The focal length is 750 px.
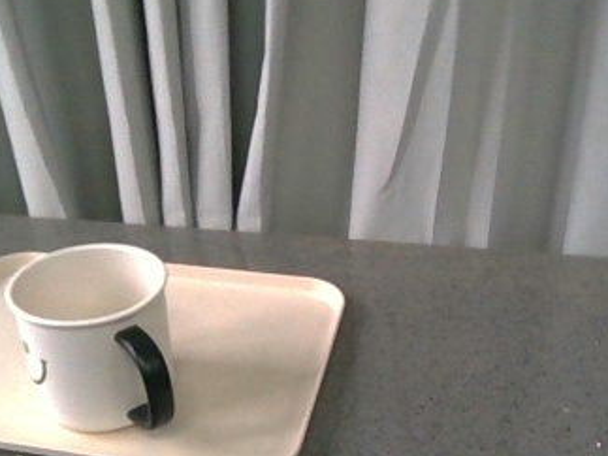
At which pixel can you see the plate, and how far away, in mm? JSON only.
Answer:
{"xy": [249, 366], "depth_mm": 518}

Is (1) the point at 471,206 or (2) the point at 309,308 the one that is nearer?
(2) the point at 309,308

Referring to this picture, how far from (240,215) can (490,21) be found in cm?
27.8

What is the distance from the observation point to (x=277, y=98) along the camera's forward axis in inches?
25.12

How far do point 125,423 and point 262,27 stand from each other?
33.5cm

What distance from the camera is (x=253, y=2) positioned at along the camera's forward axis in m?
0.617

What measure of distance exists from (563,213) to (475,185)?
0.272ft

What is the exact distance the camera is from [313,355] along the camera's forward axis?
0.532 m

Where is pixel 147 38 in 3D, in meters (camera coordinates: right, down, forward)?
(-0.132, -0.158, 0.657)

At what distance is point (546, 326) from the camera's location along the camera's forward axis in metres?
0.564

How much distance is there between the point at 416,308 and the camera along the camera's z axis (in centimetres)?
58.9

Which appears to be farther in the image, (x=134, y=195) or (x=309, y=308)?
(x=134, y=195)

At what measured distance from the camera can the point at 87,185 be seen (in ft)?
2.469

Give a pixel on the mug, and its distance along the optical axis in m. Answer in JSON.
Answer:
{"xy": [93, 336], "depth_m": 0.418}

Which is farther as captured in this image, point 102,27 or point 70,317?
point 102,27

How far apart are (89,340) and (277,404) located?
131 millimetres

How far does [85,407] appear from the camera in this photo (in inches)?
17.51

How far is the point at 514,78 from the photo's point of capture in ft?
1.969

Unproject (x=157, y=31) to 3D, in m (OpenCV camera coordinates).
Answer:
(-0.119, -0.157, 0.629)
